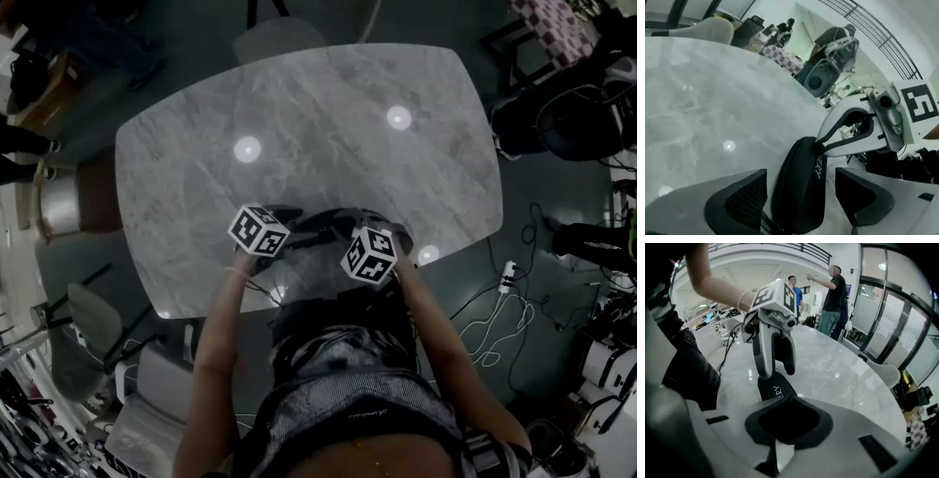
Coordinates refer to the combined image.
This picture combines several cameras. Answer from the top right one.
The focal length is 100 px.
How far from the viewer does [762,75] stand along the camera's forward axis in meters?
0.365

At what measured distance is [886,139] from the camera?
113mm

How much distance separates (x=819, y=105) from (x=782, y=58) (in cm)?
113.6

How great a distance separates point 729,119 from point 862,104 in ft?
0.706

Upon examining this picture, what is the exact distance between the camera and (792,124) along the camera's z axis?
270 millimetres

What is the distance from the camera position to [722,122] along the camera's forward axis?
14.4cm

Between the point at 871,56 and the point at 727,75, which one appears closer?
the point at 727,75

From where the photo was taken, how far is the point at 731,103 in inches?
7.17

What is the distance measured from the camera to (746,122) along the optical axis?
0.176m

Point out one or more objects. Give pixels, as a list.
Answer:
- thin zipper cord (767, 226)
- black glasses case (802, 180)

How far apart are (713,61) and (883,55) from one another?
395.4cm

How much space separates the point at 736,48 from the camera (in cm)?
38.3

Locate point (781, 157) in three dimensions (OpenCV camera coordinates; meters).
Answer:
(-0.020, 0.070, 0.172)

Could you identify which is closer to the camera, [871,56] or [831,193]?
[831,193]

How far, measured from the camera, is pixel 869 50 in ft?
7.430

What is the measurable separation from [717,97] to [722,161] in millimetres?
117

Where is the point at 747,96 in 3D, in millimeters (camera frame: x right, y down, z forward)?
(-102, -49, 228)

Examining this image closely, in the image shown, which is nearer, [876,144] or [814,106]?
[876,144]
